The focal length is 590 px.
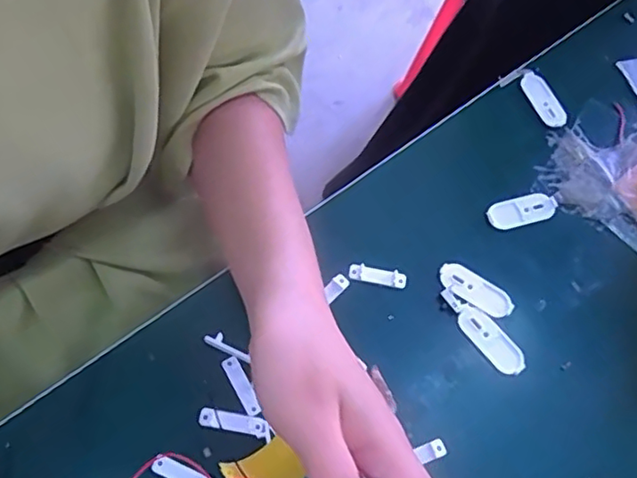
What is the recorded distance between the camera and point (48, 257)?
405 millimetres

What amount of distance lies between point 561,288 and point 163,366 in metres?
0.262

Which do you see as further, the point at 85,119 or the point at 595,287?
the point at 595,287

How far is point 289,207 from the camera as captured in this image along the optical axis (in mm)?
334

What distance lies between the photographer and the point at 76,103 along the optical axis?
11.03 inches

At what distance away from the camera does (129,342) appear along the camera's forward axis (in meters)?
0.360

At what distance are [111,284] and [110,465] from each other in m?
0.136

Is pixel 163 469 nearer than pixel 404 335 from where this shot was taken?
Yes

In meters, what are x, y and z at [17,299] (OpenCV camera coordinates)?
(-0.200, 0.040, 0.391)

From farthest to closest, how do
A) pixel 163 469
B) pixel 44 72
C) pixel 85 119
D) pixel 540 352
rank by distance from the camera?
1. pixel 540 352
2. pixel 163 469
3. pixel 85 119
4. pixel 44 72

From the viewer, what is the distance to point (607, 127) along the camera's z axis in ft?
1.485

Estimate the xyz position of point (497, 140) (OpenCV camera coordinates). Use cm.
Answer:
(13.4, -7.4, 44.2)

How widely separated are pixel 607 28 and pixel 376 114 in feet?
2.914

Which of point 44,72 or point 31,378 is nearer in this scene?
point 44,72

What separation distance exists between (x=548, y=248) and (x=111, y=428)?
0.304 m

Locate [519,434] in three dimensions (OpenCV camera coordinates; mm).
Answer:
(121, 117, 354)

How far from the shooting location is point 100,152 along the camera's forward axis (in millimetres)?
314

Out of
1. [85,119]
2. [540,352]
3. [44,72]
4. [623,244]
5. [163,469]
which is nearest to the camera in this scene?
[44,72]

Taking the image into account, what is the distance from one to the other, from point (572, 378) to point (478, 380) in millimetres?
61

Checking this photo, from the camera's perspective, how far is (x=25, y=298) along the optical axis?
393 millimetres

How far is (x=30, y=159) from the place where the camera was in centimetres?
28.2

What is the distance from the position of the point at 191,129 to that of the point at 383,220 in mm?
140

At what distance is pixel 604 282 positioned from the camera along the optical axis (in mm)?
397
